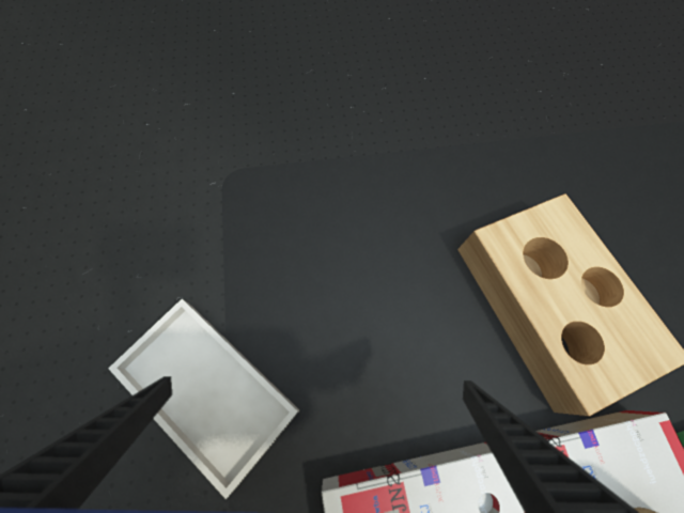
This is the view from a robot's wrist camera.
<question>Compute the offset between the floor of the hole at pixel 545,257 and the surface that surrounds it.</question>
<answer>about 26mm</answer>
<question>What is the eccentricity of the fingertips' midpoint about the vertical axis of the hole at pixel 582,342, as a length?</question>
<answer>about 134mm</answer>
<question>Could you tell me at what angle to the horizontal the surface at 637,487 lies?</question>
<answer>about 0°</answer>
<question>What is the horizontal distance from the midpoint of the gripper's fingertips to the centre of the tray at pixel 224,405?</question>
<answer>about 62mm</answer>
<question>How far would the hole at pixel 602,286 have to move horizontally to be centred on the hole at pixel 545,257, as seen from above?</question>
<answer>about 32mm</answer>
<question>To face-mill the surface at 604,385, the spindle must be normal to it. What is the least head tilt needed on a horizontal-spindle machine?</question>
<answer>about 90°</answer>
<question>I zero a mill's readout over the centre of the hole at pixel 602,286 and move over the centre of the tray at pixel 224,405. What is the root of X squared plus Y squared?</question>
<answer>about 219mm</answer>
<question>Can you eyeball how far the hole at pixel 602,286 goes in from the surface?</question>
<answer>about 18mm</answer>
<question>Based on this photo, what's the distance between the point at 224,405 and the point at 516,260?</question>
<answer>about 177mm</answer>
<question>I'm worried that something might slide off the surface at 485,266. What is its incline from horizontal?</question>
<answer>about 90°</answer>
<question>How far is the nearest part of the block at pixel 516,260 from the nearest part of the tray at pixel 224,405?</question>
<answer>about 127mm</answer>
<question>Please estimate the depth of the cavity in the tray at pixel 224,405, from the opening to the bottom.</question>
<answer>about 8mm</answer>
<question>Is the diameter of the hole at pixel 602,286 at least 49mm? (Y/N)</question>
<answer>N</answer>
